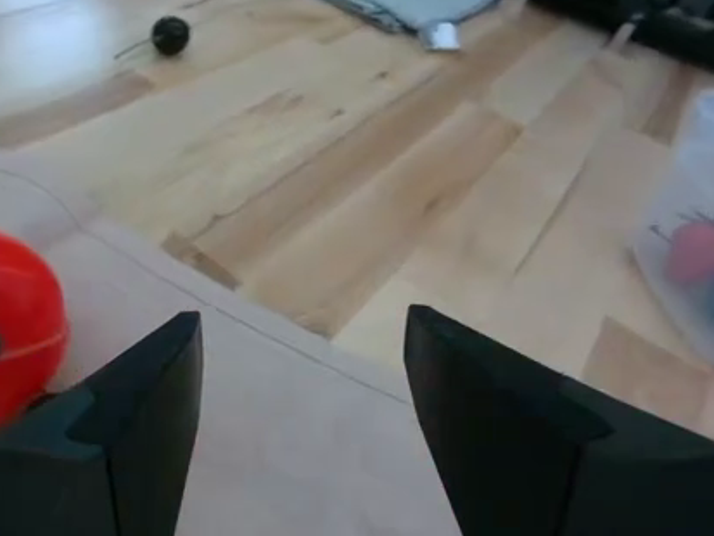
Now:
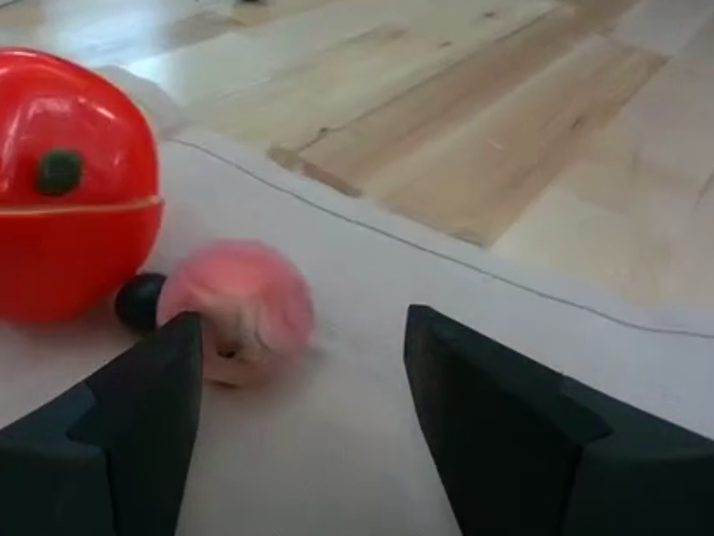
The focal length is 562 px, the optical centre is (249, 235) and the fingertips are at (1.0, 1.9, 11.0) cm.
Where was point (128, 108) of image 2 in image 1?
[35, 262]
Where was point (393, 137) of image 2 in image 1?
[274, 223]
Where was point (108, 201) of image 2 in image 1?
[19, 348]
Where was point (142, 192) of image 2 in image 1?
[47, 333]
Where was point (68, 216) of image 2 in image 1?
out of view
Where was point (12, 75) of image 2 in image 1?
out of view
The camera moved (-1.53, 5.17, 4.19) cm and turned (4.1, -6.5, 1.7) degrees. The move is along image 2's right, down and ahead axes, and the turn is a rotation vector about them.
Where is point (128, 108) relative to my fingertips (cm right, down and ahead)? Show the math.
Match in image 1: (35, 262)
Lens distortion: small
Corrected for the turn = (35, 262) rotated by (-4.1, 6.5, -1.7) degrees = (106, 306)
Shift in y = 306 - 108 = 198 px
Pixels from centre = 306 - 235 = 71 px
Depth = (focal length * move down - pixels from centre * move ahead) / shift = (562 * 5.17 - 71 * 4.19) / 198 = (2905.54 - 297.49) / 198 = 2608.05 / 198 = 13.2 cm
Right of the camera = (x - centre x) * depth / focal length = (128 - 249) * 13.2 / 562 = -2.8 cm
Down from the camera = (y - centre y) * depth / focal length = (108 - 235) * 13.2 / 562 = -3.0 cm
Offset = (right, down, depth) - fingertips = (-2.8, -3.0, 13.2) - (1.0, 1.9, 11.0) = (-3.8, -4.9, 2.2) cm
Would the fingertips close on that exact spot? no
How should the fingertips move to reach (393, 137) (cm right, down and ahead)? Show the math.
Match in image 1: (274, 223)
Lens distortion: small
Corrected for the turn = (274, 223) rotated by (-4.1, 6.5, -1.7) degrees = (339, 262)
Shift in y = 262 - 137 = 125 px
Pixels from centre = 262 - 235 = 27 px
Depth = (focal length * move down - pixels from centre * move ahead) / shift = (562 * 5.17 - 27 * 4.19) / 125 = (2905.54 - 113.13) / 125 = 2792.41 / 125 = 22.3 cm
Right of the camera = (x - centre x) * depth / focal length = (393 - 249) * 22.3 / 562 = 5.7 cm
Down from the camera = (y - centre y) * depth / focal length = (137 - 235) * 22.3 / 562 = -3.9 cm
Offset = (right, down, depth) - fingertips = (5.7, -3.9, 22.3) - (1.0, 1.9, 11.0) = (4.7, -5.8, 11.3) cm
Would the fingertips close on that exact spot? no
